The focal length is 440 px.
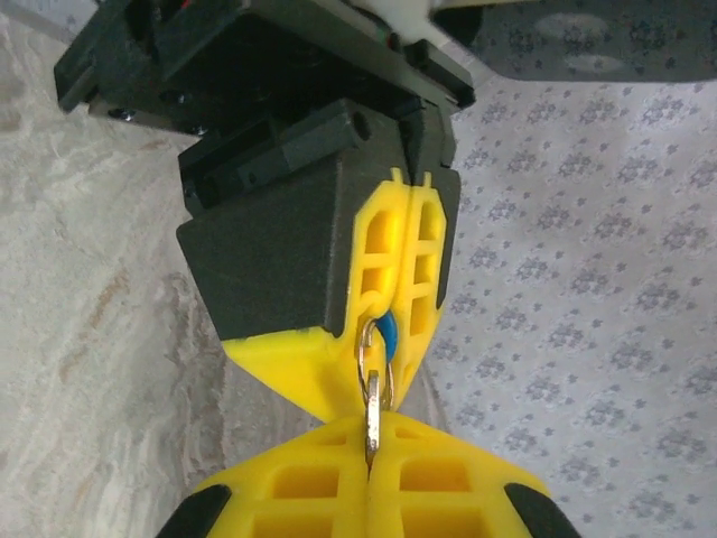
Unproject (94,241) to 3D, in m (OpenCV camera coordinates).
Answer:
(-0.260, -0.027, 0.425)

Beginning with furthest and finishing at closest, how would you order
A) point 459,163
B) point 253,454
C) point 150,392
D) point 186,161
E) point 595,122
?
1. point 459,163
2. point 595,122
3. point 253,454
4. point 150,392
5. point 186,161

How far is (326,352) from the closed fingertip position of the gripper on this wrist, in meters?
0.021

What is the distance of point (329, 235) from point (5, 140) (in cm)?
47.6

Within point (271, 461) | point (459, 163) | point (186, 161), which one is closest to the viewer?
point (271, 461)

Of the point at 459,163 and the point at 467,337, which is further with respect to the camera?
the point at 459,163

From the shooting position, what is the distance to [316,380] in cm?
9.8

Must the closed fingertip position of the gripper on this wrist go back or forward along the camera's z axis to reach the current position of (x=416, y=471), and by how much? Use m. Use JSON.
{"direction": "back", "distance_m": 0.022}

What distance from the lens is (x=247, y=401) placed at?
0.462 metres

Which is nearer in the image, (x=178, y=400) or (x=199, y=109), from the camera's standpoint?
(x=199, y=109)

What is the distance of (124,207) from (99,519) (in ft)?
0.980

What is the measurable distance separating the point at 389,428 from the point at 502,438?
68.1 centimetres

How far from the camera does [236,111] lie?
95 mm

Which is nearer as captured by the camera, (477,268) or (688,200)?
(688,200)

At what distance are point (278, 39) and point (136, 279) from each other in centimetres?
42.6

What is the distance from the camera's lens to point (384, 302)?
0.335 ft

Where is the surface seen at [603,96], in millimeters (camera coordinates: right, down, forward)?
(378, -268, 674)

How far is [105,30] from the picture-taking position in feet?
0.272

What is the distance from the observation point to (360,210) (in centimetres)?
8.8

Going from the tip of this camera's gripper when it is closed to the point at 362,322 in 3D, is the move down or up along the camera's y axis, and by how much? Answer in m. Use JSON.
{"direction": "up", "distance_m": 0.024}

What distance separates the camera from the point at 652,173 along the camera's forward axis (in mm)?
615

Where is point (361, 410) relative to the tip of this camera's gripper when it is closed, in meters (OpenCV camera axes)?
(-0.001, -0.002, 0.009)

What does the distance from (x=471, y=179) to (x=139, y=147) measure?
0.545m

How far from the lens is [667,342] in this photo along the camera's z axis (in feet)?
1.871

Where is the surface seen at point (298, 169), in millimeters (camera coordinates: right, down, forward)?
(-13, -21, 94)

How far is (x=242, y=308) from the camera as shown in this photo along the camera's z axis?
10.2cm

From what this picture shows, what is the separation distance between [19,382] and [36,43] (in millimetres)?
396
